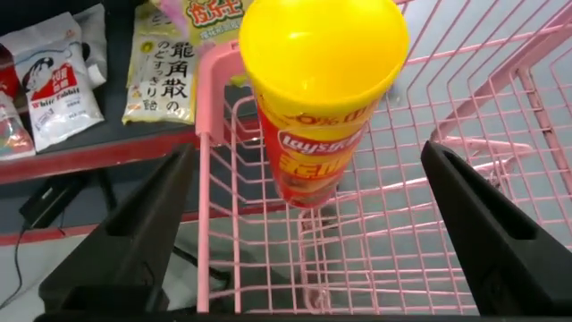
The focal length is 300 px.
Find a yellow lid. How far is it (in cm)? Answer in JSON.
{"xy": [324, 46], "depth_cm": 11.2}
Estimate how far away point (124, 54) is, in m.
0.551
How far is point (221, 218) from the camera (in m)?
0.912
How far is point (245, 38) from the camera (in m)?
0.118
